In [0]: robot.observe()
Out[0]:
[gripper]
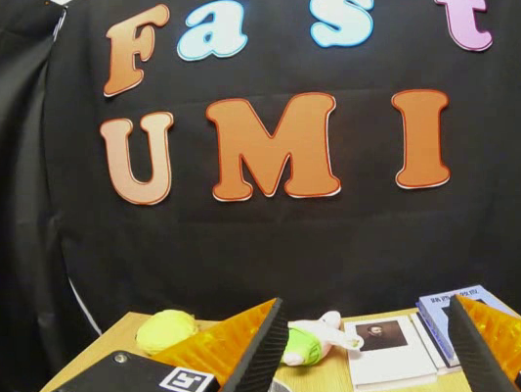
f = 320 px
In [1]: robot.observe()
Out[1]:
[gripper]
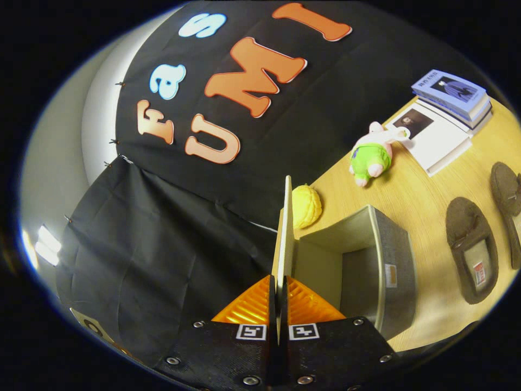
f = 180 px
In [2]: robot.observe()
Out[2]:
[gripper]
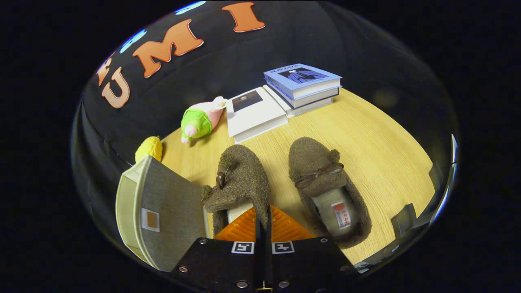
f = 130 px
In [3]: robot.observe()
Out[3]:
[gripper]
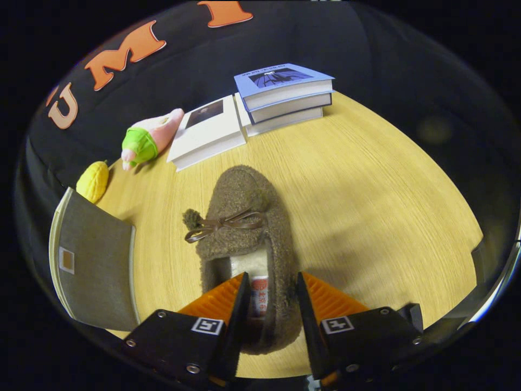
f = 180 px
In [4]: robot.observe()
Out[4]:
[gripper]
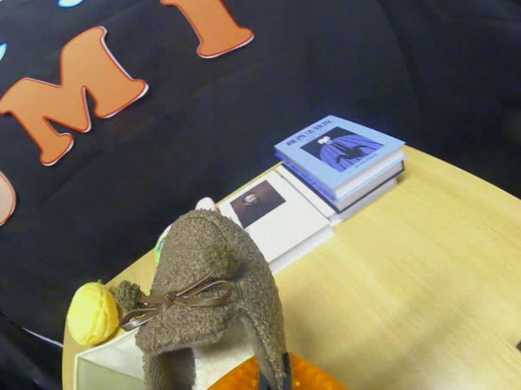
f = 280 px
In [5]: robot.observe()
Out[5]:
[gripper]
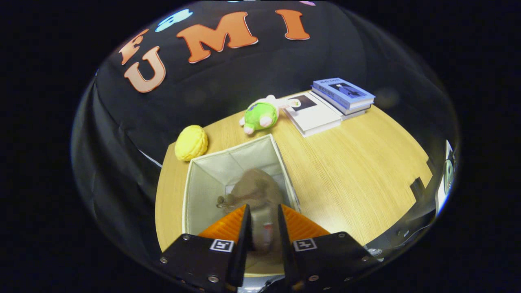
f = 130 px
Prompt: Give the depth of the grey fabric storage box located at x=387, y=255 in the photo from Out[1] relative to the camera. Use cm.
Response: The image puts the grey fabric storage box located at x=387, y=255 in the photo from Out[1] at a depth of 17.5 cm.

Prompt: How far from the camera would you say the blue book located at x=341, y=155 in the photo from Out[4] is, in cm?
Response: The depth of the blue book located at x=341, y=155 in the photo from Out[4] is 49.4 cm.

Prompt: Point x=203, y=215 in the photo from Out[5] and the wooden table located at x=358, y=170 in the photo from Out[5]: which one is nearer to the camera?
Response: Between point x=203, y=215 in the photo from Out[5] and the wooden table located at x=358, y=170 in the photo from Out[5], the one more in the foreground is point x=203, y=215 in the photo from Out[5].

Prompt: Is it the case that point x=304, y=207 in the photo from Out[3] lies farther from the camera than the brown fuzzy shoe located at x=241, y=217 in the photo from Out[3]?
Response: yes

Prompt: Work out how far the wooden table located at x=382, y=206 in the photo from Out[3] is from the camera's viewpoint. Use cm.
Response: The wooden table located at x=382, y=206 in the photo from Out[3] is at a depth of 18.6 cm.

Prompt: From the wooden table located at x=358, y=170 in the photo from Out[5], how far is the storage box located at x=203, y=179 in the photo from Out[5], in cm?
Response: A straight line from the wooden table located at x=358, y=170 in the photo from Out[5] to the storage box located at x=203, y=179 in the photo from Out[5] would be 40.3 cm long.

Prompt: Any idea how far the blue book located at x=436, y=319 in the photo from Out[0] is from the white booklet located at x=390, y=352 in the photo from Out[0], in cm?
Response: The blue book located at x=436, y=319 in the photo from Out[0] and the white booklet located at x=390, y=352 in the photo from Out[0] sit about 12.4 cm from each other.

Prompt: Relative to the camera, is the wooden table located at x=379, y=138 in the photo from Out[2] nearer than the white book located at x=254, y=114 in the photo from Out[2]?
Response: yes

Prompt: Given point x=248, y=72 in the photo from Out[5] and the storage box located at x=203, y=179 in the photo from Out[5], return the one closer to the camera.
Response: In the comparison between point x=248, y=72 in the photo from Out[5] and the storage box located at x=203, y=179 in the photo from Out[5], the closer to the camera is the storage box located at x=203, y=179 in the photo from Out[5].

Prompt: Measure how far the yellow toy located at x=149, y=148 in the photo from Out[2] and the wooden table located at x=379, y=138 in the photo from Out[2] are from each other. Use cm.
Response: The Euclidean distance from the yellow toy located at x=149, y=148 in the photo from Out[2] to the wooden table located at x=379, y=138 in the photo from Out[2] measures 77.2 cm.

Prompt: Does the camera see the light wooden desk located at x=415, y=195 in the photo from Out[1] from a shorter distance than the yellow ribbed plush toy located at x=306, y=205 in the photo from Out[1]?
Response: yes

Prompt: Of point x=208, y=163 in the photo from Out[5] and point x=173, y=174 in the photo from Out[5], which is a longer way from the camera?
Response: Of point x=208, y=163 in the photo from Out[5] and point x=173, y=174 in the photo from Out[5], the more remote from the camera is point x=173, y=174 in the photo from Out[5].

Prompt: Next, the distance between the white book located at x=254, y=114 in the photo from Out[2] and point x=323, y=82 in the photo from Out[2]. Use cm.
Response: Measured in 3D, the distance from the white book located at x=254, y=114 in the photo from Out[2] to point x=323, y=82 in the photo from Out[2] is 21.6 cm.

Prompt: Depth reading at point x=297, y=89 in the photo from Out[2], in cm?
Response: Point x=297, y=89 in the photo from Out[2] is at a depth of 27.3 cm.

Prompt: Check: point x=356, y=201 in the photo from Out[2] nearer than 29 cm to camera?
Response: yes

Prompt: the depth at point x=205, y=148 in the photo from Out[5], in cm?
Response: Along the camera's viewing axis, point x=205, y=148 in the photo from Out[5] is 50.6 cm out.

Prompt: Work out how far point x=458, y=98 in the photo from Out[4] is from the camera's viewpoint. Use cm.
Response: Seen from the camera, point x=458, y=98 in the photo from Out[4] lies at a depth of 69.8 cm.

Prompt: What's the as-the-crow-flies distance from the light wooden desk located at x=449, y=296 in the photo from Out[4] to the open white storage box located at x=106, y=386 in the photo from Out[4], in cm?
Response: The real-world distance between the light wooden desk located at x=449, y=296 in the photo from Out[4] and the open white storage box located at x=106, y=386 in the photo from Out[4] is approximately 52.6 cm.

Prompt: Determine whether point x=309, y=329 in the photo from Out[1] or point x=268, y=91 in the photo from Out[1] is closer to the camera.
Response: Comparing how far point x=309, y=329 in the photo from Out[1] and point x=268, y=91 in the photo from Out[1] are from the camera, the nearer is point x=309, y=329 in the photo from Out[1].

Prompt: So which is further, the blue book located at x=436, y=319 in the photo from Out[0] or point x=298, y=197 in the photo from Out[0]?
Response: Of the blue book located at x=436, y=319 in the photo from Out[0] and point x=298, y=197 in the photo from Out[0], the camera is farther from point x=298, y=197 in the photo from Out[0].

